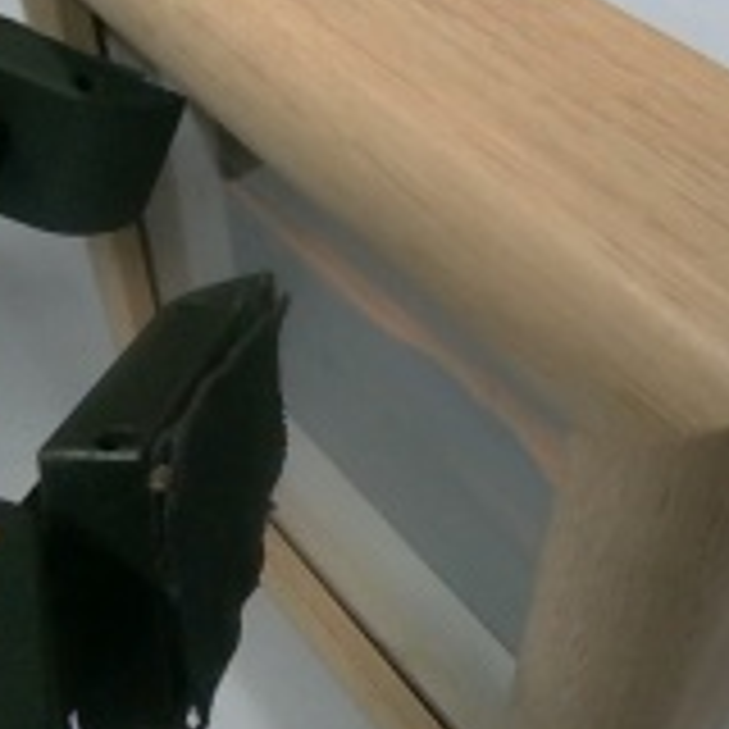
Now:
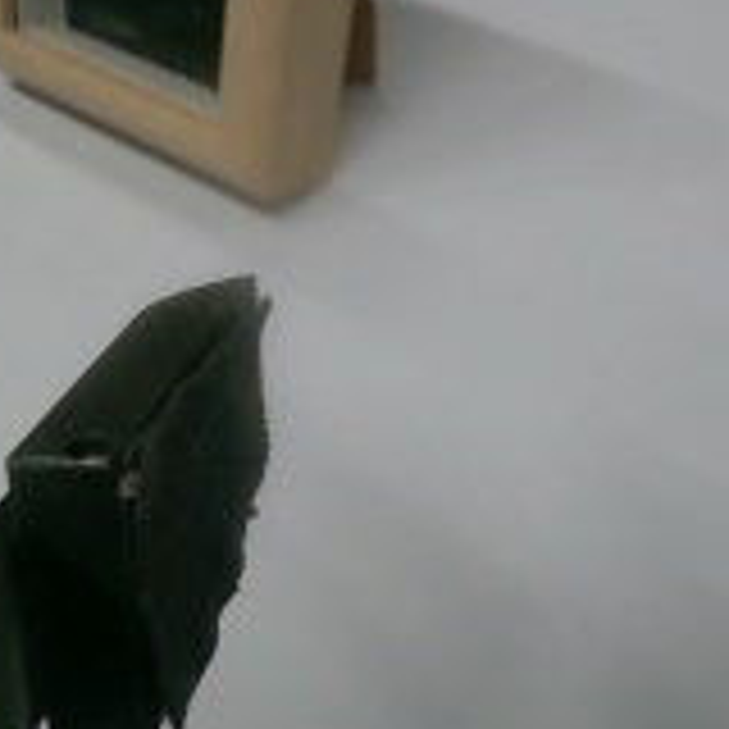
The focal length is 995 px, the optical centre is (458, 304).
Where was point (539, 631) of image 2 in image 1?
out of view
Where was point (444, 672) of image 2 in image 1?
out of view
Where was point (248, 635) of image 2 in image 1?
out of view
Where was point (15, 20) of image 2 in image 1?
hidden
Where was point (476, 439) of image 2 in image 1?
out of view
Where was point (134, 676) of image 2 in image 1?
on the gripper
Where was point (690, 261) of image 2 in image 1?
out of view
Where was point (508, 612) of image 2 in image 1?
out of view
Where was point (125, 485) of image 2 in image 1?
on the gripper
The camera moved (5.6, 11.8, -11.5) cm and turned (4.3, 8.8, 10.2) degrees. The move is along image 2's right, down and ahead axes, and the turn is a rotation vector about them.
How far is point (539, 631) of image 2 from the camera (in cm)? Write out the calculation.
Same point in image 1: out of view, so can't triangulate
Depth ~ 17.8 cm
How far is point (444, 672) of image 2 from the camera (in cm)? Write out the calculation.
Same point in image 1: out of view, so can't triangulate
Depth ~ 17.4 cm
